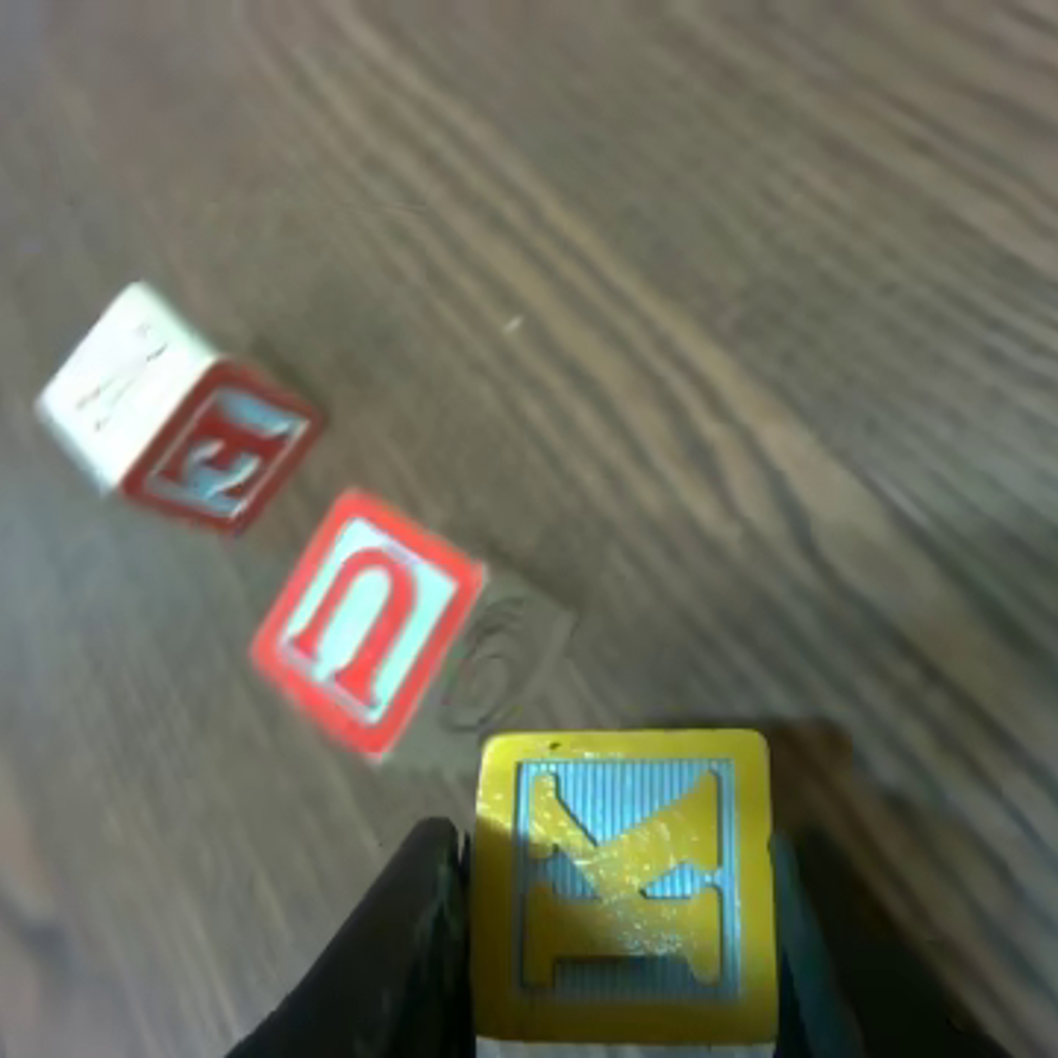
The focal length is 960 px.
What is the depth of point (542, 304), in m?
0.17
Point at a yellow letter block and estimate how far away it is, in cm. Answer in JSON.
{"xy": [624, 889], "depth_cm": 9.0}
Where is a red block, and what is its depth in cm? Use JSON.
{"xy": [360, 624], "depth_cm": 13.2}
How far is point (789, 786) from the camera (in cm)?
13.6
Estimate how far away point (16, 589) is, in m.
0.20
